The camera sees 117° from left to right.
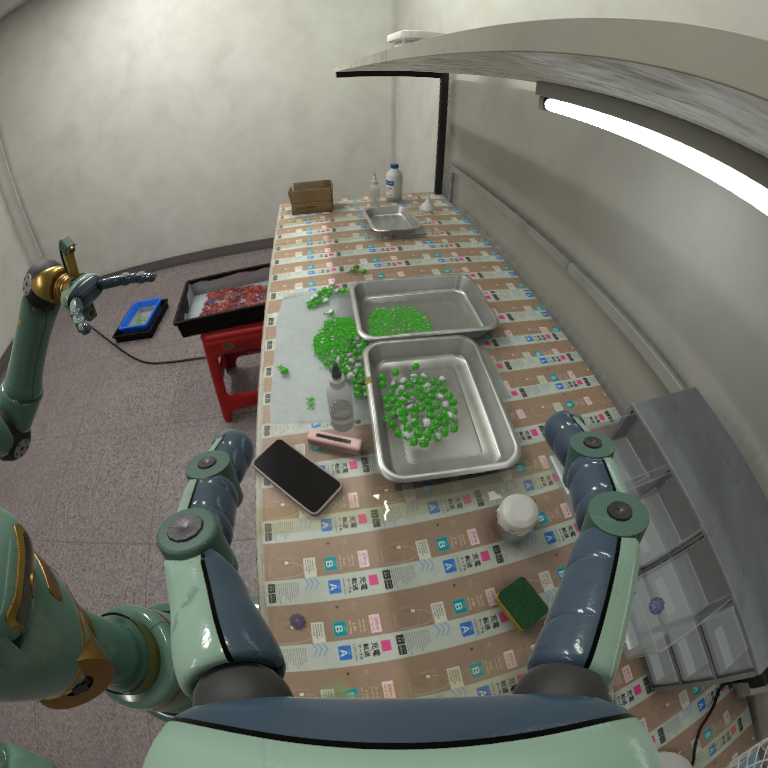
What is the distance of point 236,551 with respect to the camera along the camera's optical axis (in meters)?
1.183

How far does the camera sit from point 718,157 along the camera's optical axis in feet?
0.758

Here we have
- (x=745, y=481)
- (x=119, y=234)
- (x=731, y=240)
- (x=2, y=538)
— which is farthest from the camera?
(x=119, y=234)

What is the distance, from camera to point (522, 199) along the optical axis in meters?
0.966

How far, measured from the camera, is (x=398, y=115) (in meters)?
2.078

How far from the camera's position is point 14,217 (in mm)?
1804

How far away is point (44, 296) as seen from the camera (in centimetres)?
30.3

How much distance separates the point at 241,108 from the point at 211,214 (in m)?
0.836

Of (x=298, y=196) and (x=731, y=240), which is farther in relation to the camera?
(x=298, y=196)

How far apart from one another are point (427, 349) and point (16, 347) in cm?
74.5

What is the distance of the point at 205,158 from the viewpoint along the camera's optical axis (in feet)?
6.870

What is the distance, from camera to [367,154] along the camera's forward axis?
2338 mm

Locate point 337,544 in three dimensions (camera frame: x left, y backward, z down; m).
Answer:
(0.071, -0.531, 0.243)

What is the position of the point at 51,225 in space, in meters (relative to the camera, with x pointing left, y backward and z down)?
(2.710, -2.007, -1.292)

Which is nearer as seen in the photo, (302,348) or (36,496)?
(302,348)

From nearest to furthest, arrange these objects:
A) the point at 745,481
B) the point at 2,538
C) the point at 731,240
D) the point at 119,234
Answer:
the point at 2,538 < the point at 745,481 < the point at 731,240 < the point at 119,234

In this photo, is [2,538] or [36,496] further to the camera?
[36,496]

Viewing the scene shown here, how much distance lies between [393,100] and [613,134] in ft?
6.978

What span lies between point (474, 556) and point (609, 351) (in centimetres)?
54.1

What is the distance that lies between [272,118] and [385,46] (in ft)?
2.974

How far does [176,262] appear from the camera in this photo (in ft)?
8.552

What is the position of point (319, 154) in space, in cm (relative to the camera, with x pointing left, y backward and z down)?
(45.4, -227.5, -161.4)

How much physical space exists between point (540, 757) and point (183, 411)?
6.155 feet
